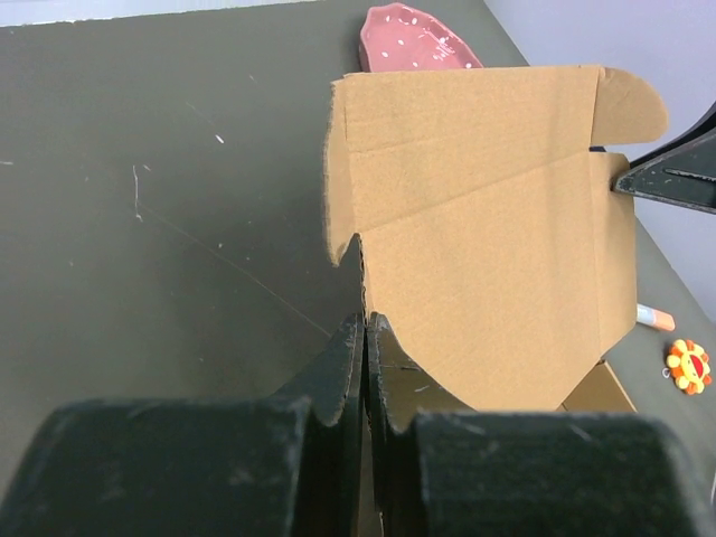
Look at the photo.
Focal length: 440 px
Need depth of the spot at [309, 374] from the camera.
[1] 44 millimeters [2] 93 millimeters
2
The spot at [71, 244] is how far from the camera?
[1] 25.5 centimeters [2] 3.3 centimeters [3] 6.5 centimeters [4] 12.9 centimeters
1
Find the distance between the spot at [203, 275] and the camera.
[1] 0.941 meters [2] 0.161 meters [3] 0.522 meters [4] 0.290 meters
4
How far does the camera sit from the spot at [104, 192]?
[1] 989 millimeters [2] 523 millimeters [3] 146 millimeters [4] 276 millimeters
4
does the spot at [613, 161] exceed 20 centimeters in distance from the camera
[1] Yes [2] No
1
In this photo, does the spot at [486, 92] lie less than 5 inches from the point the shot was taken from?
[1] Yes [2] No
2
